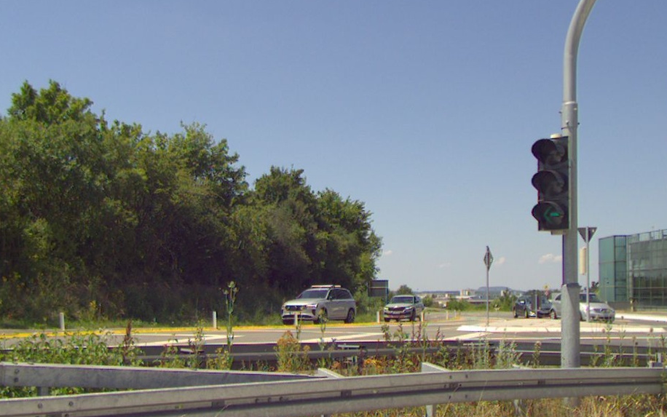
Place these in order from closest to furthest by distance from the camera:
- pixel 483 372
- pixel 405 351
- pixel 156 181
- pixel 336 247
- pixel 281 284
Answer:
pixel 483 372 < pixel 405 351 < pixel 156 181 < pixel 281 284 < pixel 336 247

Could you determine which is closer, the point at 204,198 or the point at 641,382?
the point at 641,382

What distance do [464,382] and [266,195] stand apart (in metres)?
48.0

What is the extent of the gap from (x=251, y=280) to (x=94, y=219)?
15.0 m

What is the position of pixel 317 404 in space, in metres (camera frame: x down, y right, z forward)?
(1.66, -0.15, 6.18)

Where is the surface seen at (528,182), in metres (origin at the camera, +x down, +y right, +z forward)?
(-0.29, 2.39, 9.30)

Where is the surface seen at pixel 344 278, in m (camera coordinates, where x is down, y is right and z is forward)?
(6.48, 0.88, 68.93)

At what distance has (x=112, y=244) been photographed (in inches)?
1292

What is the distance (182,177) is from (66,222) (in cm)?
769

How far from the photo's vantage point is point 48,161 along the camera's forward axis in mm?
27826

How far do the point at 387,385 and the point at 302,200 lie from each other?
150ft

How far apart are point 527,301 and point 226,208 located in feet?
54.0

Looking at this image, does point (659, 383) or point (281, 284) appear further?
point (281, 284)

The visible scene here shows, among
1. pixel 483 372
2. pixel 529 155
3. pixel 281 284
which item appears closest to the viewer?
pixel 483 372

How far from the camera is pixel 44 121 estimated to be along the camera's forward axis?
30077 mm

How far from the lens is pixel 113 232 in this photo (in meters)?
32.5

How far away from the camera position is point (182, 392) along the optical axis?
5.43 m

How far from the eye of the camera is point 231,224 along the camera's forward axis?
3819cm

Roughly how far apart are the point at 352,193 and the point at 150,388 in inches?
2416

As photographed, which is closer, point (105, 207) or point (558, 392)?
point (558, 392)

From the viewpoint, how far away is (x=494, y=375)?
24.9 feet

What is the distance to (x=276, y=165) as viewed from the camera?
55436mm

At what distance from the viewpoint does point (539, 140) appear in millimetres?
9309
